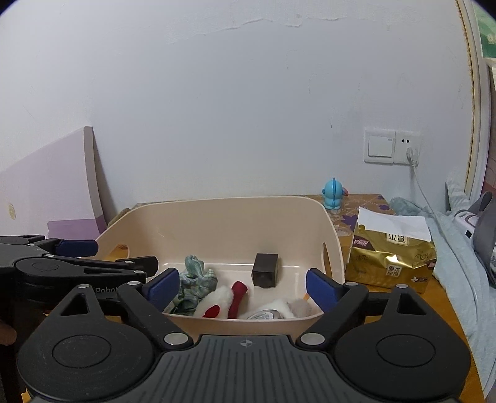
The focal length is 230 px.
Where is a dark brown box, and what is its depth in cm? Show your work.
Location: (265, 269)
Edges: (263, 288), (265, 253)
Span in the image = √((265 − 263)² + (288 − 253)²) = 35 px
Actual span ≈ 5.2 cm
Depth = focal length × actual span / span in the image = 230 × 5.2 / 35 = 34.2 cm
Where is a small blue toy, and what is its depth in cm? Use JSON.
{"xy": [332, 192], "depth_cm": 49.0}
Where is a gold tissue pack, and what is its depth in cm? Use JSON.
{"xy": [391, 260], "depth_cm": 26.1}
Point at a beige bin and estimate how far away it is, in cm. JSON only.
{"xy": [222, 217], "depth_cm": 34.7}
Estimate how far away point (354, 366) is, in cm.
4.3
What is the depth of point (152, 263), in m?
0.191
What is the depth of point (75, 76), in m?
0.498
